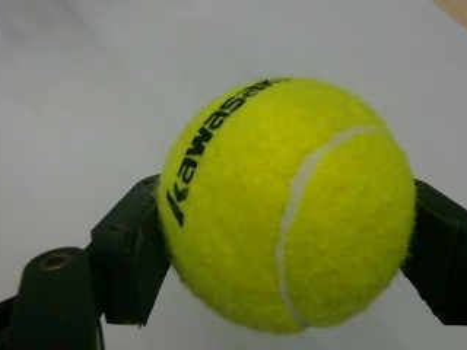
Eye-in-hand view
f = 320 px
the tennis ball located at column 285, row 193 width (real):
0.06 m.
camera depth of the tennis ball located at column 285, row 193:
0.06 m.
